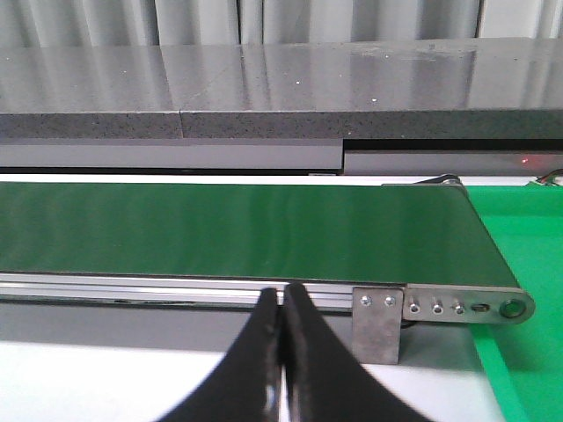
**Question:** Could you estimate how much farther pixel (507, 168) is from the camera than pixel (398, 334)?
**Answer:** About 11.2 inches.

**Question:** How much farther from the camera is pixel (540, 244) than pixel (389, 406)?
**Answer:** About 14.8 inches.

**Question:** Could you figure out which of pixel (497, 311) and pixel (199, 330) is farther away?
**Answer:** Pixel (199, 330).

